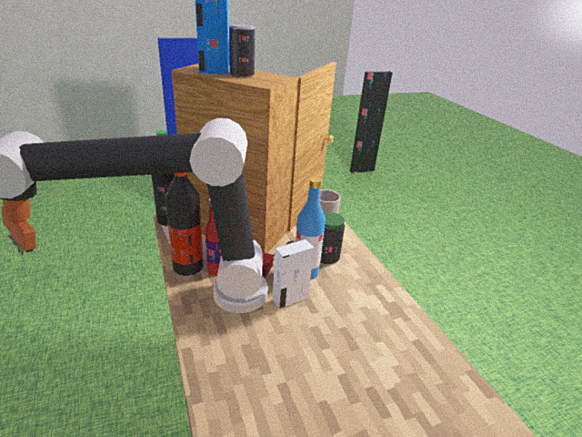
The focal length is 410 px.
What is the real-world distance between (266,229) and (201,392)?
19.88 inches

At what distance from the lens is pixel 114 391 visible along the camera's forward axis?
1.755m

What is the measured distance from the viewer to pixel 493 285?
253.4 centimetres

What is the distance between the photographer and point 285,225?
1.333 meters

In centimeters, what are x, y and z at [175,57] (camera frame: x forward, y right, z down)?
(251.1, -71.0, -99.1)

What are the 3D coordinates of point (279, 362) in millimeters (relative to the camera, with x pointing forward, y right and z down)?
(915, -26, 324)

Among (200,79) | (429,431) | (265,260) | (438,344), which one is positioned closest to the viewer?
(429,431)

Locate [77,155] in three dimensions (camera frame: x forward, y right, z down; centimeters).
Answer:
(84.6, -44.4, -13.2)

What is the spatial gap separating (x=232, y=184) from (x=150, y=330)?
1.455 metres

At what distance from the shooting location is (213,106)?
108.0 cm

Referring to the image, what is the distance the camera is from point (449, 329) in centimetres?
219.2

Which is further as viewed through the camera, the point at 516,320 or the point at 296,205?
the point at 516,320

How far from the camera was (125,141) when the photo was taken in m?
0.852

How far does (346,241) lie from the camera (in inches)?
52.94

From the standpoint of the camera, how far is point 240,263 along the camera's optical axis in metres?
0.972

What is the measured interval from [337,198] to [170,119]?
66.01 inches

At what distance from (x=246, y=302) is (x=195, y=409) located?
0.284 meters

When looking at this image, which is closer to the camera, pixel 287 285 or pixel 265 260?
pixel 287 285

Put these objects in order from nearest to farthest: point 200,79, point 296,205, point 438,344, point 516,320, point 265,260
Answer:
point 438,344 < point 200,79 < point 265,260 < point 296,205 < point 516,320

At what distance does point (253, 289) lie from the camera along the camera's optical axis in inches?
39.72

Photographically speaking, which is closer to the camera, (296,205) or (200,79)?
(200,79)

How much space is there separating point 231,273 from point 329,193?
60.4cm

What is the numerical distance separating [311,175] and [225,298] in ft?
1.889
